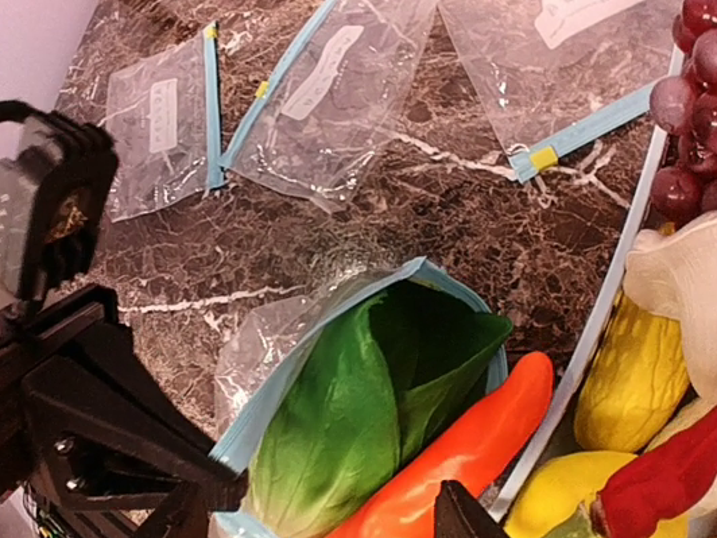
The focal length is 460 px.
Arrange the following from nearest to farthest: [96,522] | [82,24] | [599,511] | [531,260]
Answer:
[599,511] → [531,260] → [96,522] → [82,24]

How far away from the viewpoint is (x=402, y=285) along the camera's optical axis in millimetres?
185

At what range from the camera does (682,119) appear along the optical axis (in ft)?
0.403

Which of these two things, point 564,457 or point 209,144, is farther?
point 209,144

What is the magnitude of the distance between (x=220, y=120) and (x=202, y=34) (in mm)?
127

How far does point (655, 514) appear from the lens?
0.102m

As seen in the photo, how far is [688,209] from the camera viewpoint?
0.134m

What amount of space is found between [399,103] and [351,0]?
116mm

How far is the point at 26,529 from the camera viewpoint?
0.421 metres

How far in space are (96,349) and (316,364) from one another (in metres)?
0.081

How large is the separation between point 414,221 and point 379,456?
0.156 m

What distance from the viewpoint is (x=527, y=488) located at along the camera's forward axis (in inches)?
5.93

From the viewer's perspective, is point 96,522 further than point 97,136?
Yes

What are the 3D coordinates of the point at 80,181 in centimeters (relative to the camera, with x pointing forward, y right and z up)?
(10.9, -7.6, 2.4)

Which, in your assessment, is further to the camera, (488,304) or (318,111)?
(318,111)

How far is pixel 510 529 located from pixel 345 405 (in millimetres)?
78

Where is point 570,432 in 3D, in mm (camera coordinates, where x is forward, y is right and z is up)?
(201, 105, -79)

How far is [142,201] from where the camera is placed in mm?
392

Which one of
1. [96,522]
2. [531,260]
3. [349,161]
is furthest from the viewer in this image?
[96,522]

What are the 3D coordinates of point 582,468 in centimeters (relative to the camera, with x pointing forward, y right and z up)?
(14.5, 8.3, -7.2)

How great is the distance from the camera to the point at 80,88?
1.774ft

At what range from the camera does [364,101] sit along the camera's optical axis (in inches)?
12.29

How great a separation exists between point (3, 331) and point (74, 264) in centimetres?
4.5
